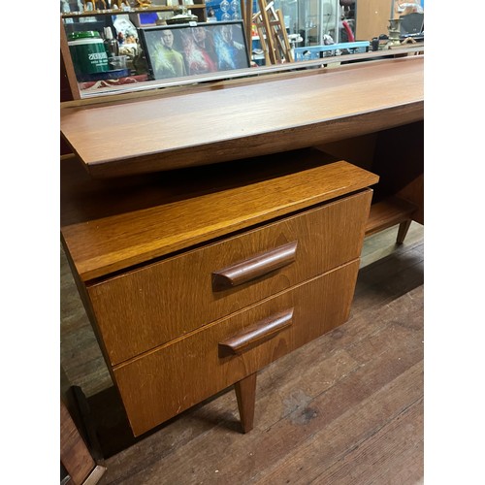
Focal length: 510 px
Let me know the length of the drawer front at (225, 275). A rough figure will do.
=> About 38 centimeters
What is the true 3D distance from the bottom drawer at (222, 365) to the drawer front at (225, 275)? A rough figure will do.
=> About 17 centimeters
